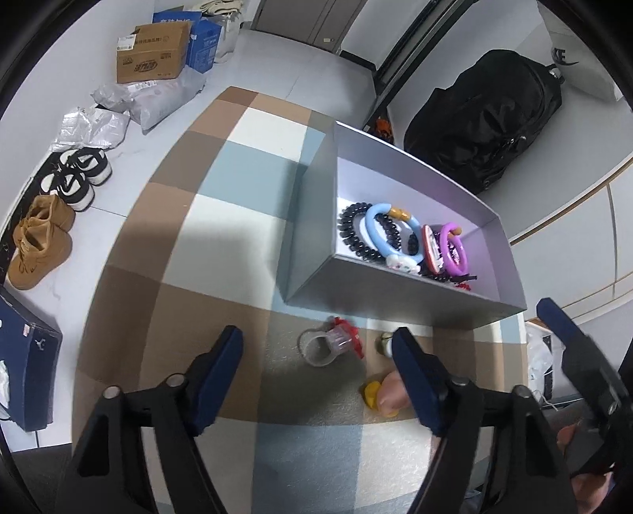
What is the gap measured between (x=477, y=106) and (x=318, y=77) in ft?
4.151

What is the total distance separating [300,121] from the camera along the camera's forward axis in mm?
213

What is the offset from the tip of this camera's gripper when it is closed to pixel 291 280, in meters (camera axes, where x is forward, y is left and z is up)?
(0.003, 0.013, 0.029)

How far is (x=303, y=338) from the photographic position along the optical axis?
0.433 ft

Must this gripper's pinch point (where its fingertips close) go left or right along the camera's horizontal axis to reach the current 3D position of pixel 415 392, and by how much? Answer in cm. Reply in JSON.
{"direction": "right", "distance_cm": 3.8}

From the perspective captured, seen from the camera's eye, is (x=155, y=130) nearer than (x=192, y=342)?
No

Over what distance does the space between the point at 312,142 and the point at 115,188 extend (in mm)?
650

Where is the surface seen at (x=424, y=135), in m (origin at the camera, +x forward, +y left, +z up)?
(0.464, -0.253, 0.314)

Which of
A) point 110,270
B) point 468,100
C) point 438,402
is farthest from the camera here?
point 468,100

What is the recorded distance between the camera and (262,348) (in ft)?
0.397

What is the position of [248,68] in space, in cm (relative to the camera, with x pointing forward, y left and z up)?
(95.8, 36.6, 109.8)

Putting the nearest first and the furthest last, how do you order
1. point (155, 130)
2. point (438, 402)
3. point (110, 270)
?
point (438, 402)
point (110, 270)
point (155, 130)

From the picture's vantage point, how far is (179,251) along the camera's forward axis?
0.399 feet

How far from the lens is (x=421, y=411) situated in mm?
71

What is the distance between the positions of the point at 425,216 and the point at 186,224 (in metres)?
0.188

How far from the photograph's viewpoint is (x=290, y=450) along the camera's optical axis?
10.3 centimetres

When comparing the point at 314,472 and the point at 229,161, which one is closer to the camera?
the point at 314,472

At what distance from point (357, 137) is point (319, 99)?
119.3 centimetres

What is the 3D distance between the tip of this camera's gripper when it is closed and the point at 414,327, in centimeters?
8.1

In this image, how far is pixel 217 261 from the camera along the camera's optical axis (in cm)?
12.9

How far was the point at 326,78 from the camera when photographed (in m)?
1.211

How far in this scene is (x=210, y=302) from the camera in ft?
0.391

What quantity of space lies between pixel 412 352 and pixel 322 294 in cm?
5.1

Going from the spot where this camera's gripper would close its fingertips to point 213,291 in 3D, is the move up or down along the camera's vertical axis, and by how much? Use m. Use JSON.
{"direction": "up", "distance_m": 0.023}

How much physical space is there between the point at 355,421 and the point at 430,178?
17.3 centimetres

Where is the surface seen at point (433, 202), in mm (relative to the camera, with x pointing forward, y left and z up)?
(180, -97, 56)
